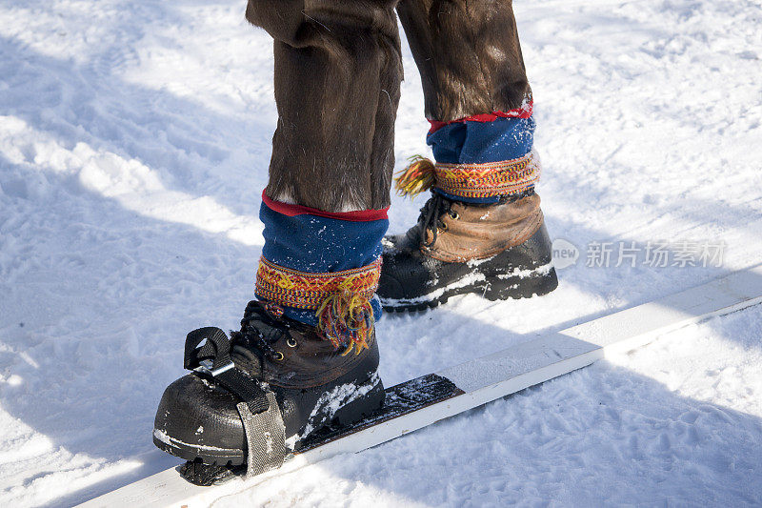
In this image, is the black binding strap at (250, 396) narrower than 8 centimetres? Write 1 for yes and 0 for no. 1
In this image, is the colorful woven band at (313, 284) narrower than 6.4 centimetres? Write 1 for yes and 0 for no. 1
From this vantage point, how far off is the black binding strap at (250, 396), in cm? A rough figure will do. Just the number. 111
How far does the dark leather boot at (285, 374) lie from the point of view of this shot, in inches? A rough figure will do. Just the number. 45
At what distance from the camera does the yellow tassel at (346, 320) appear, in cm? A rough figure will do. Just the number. 115
